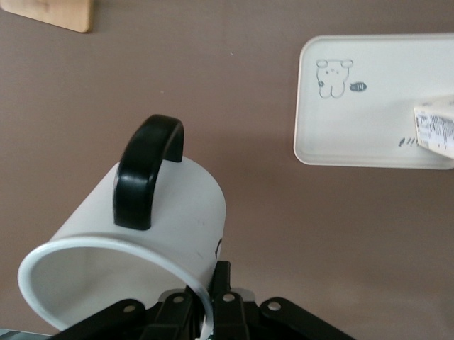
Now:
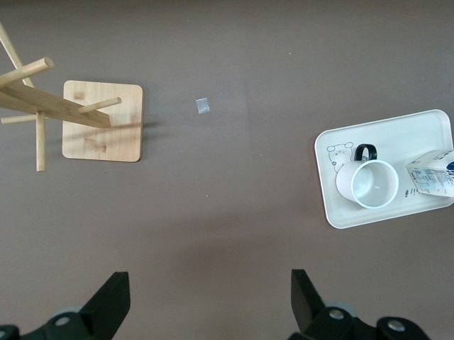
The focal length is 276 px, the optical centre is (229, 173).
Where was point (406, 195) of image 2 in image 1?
[400, 144]
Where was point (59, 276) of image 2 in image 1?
[8, 145]
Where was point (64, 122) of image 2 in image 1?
out of view
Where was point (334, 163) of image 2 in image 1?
[321, 83]
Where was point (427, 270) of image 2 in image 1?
[393, 231]
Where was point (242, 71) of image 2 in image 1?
out of view
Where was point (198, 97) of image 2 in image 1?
out of view
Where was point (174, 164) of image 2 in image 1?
[128, 45]
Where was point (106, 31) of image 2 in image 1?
out of view
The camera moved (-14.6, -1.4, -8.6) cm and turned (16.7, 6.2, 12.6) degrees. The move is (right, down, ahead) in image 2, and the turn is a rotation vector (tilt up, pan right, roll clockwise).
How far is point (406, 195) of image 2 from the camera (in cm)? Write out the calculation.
Same point in image 1: (400, 144)
Lens distortion: small
With the camera's turn undone = (400, 144) rotated by (-16.7, -6.2, -12.6) degrees = (359, 192)
Shift in x = 359 − 406 = -47 px
Pixels from centre = 359 − 229 = 130 px
Depth = (focal length × move right − pixels from centre × move ahead) / shift = (276 × (-14.6) − 130 × (-8.6)) / (-47) = (-4029.6 − (-1118)) / (-47) = -2911.6 / (-47) = 61.9 cm
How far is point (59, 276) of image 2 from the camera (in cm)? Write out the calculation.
Same point in image 1: (8, 145)
Lens distortion: small
With the camera's turn undone = (8, 145) rotated by (-16.7, -6.2, -12.6) degrees = (-48, 287)
Shift in x = -48 − 59 = -107 px
Pixels from centre = -48 − 229 = -277 px
Depth = (focal length × move right − pixels from centre × move ahead) / shift = (276 × (-14.6) − (-277) × (-8.6)) / (-107) = (-4029.6 − 2382.2) / (-107) = -6411.8 / (-107) = 59.9 cm
